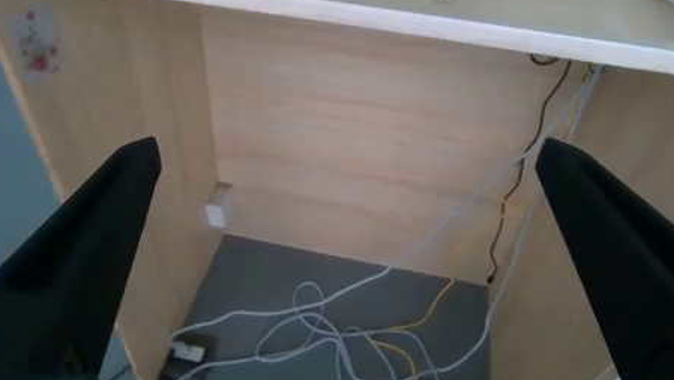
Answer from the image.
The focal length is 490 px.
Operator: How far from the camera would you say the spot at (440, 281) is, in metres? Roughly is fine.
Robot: I'd estimate 1.30 metres.
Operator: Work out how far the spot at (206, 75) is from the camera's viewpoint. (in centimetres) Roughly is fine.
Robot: The depth is 99 centimetres.
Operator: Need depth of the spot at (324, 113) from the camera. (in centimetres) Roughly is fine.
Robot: I'd estimate 102 centimetres.
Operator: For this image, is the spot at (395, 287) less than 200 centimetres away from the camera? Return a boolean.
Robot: True
